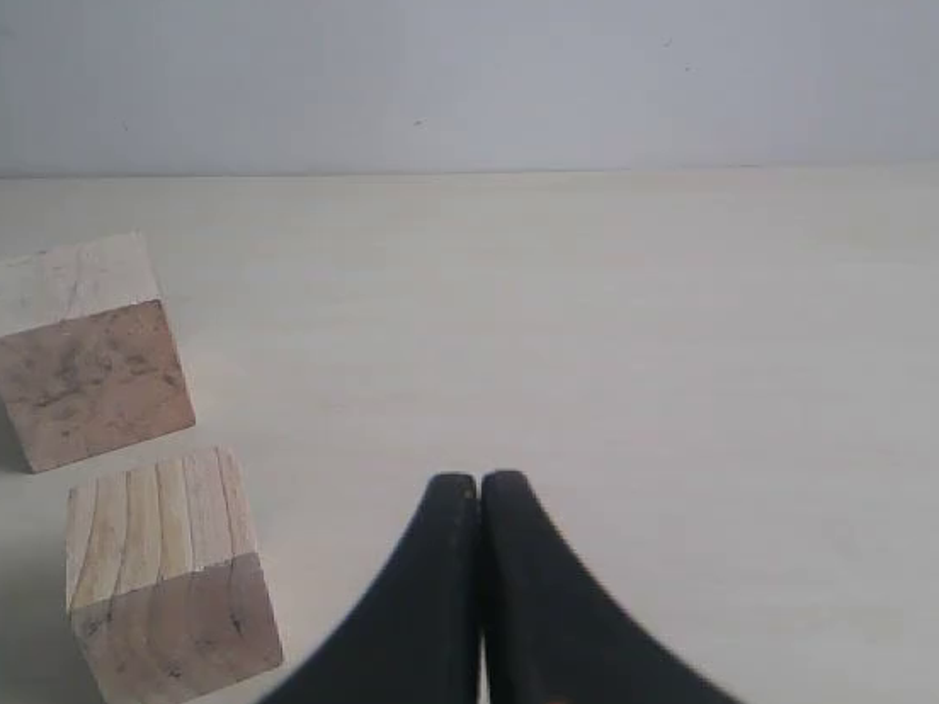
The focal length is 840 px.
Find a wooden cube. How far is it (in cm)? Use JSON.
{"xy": [72, 327], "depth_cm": 36.4}
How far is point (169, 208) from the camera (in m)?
0.647
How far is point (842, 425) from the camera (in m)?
0.408
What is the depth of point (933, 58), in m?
0.622
